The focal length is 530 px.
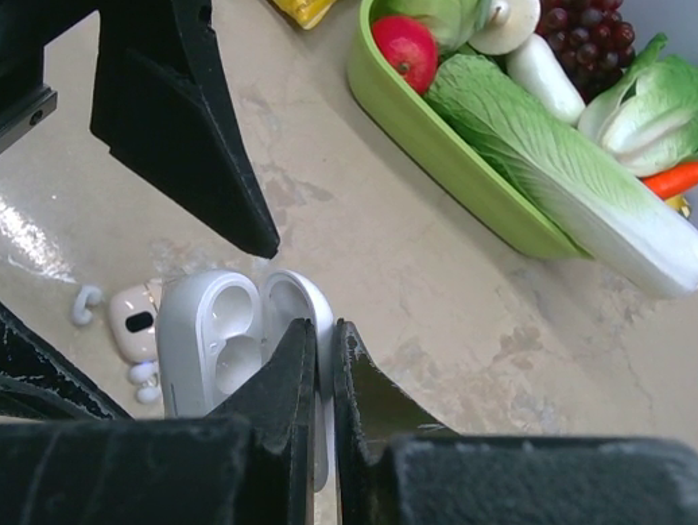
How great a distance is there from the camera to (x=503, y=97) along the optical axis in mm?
484

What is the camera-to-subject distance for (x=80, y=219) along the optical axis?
38.1cm

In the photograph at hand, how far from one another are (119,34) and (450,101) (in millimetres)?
396

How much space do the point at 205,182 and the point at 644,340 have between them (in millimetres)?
624

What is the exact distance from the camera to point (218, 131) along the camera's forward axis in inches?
6.12

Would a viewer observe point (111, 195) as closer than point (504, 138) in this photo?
Yes

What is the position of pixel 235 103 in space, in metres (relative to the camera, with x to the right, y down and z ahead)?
(-0.102, -0.141, 0.469)

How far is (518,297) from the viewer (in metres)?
0.561

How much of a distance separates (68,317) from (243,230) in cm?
24.3

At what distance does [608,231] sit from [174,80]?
41.4 centimetres

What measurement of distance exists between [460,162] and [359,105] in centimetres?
12.1

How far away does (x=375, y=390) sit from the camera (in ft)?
0.301

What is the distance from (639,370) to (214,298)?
618mm

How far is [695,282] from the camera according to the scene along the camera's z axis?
449 millimetres

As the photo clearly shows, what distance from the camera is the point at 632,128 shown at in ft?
1.692

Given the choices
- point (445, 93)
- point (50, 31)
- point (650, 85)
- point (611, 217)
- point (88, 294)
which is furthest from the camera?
point (650, 85)

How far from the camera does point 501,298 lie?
0.550 metres

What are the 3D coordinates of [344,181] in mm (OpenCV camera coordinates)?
(-5, -76, 500)

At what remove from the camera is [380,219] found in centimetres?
50.7

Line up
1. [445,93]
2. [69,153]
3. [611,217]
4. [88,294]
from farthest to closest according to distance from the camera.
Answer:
[445,93] → [611,217] → [69,153] → [88,294]

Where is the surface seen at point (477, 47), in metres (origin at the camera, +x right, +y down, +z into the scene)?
(0.136, -0.228, 0.568)

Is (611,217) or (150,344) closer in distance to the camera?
(150,344)

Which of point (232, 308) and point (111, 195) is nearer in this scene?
point (232, 308)
